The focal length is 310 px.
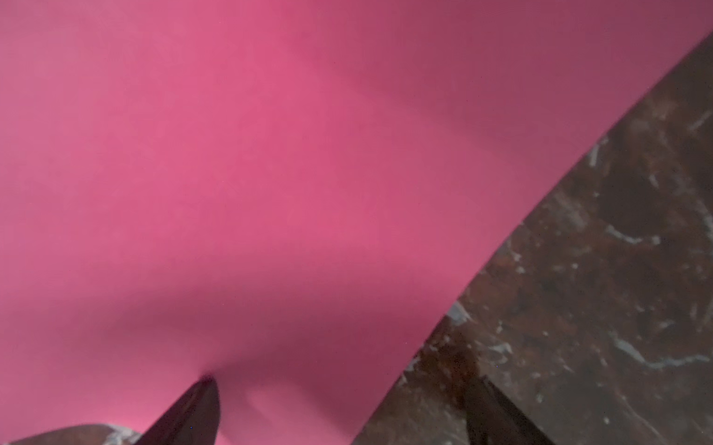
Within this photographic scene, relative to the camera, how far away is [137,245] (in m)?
0.084

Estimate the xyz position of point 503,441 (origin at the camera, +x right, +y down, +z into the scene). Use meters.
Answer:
(0.035, 0.049, 0.078)

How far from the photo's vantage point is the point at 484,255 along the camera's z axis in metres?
0.092

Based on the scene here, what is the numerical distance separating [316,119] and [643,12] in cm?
8.5

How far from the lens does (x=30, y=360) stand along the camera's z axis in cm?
9.0

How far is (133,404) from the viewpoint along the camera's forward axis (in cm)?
9.5

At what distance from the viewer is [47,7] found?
7.0 centimetres

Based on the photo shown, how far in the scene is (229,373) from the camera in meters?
0.095

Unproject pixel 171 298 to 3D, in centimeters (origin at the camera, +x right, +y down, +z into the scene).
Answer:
(-5.4, 2.1, 8.9)

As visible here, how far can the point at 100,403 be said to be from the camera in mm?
94

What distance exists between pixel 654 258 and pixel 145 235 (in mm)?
144

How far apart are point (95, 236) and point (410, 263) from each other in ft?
0.288

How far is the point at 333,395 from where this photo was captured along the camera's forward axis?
0.098 m

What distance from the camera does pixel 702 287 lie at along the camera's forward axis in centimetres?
9.8

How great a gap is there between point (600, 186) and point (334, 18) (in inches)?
3.25

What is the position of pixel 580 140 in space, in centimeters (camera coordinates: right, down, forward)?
(5.9, -2.0, 8.7)

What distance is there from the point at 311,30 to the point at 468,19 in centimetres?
3.9

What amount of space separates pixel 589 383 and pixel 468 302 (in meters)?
0.046
